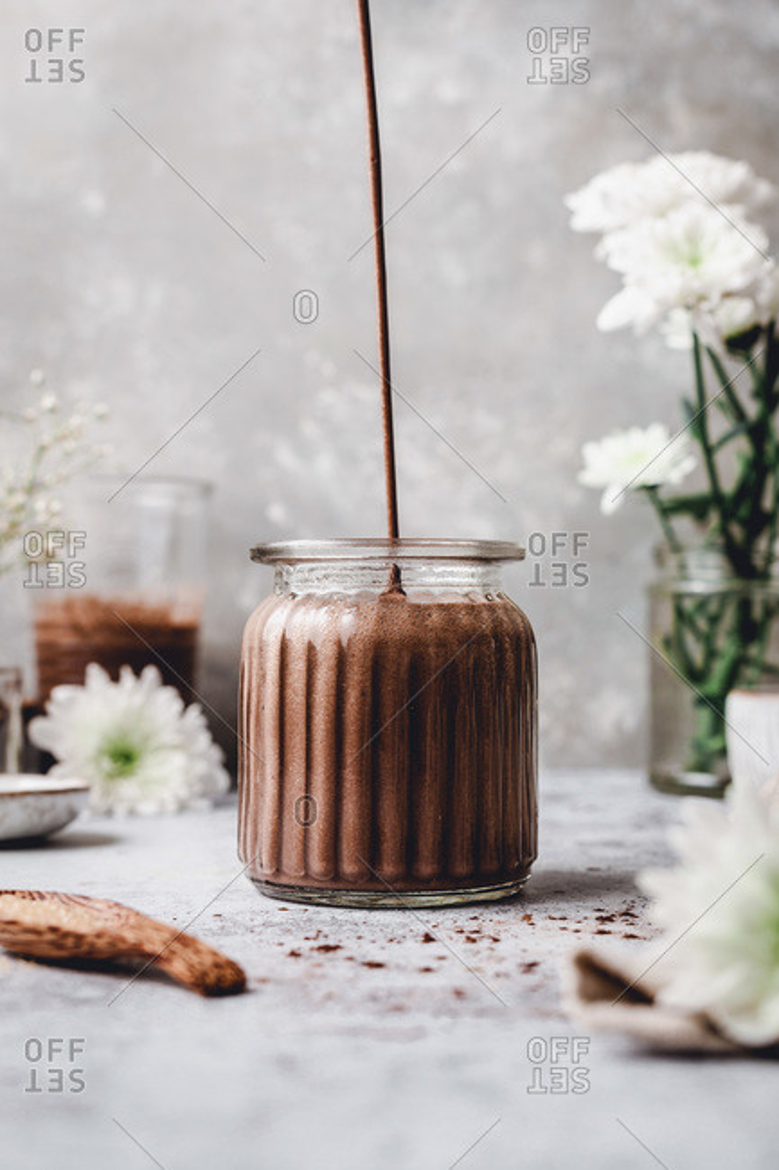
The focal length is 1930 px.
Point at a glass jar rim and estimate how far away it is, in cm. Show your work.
Pixel: (387, 551)
Endpoints: (250, 551), (524, 551)
Apparent size = 524 - 250 = 274 px
Physical size ≈ 8.1 cm
Depth = focal length × physical size / apparent size = 1930 × 8.1 / 274 = 57.1 cm
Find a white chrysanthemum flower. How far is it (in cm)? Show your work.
Pixel: (664, 189)
Endpoints: (567, 204), (763, 179)
Apparent size = √((763 - 567)² + (204 - 179)²) = 198 px
Physical size ≈ 7.7 cm
Depth = focal length × physical size / apparent size = 1930 × 7.7 / 198 = 75.1 cm
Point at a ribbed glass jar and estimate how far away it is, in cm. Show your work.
Pixel: (387, 724)
Endpoints: (387, 540), (387, 904)
Apparent size = 904 - 540 = 364 px
Physical size ≈ 10.6 cm
Depth = focal length × physical size / apparent size = 1930 × 10.6 / 364 = 56.2 cm
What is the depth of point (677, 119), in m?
0.901
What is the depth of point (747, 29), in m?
0.902
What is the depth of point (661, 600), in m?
0.813
